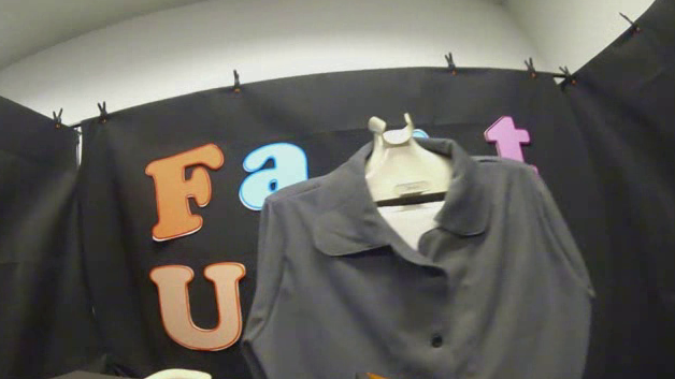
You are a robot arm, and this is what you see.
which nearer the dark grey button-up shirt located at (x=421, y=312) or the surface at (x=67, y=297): the dark grey button-up shirt located at (x=421, y=312)
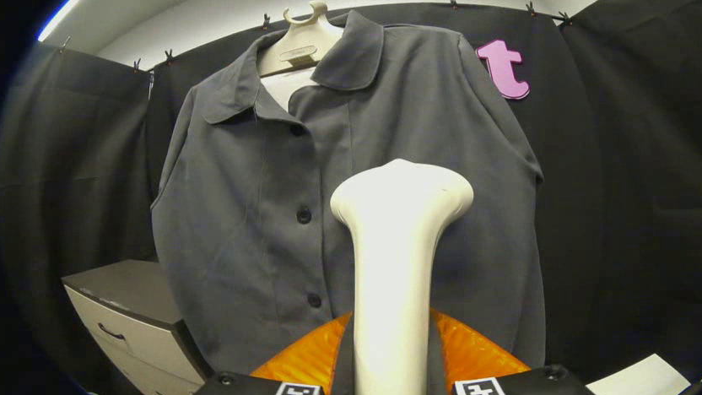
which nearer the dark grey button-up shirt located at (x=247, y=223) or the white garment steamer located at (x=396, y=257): the white garment steamer
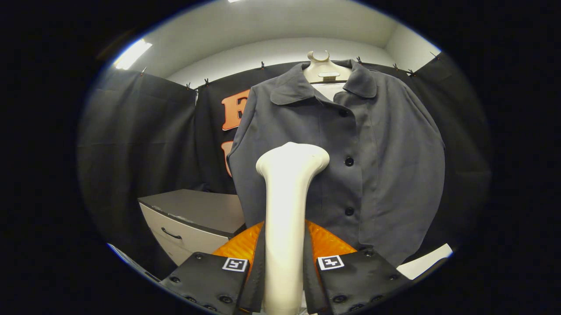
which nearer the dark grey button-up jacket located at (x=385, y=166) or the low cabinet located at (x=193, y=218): the dark grey button-up jacket
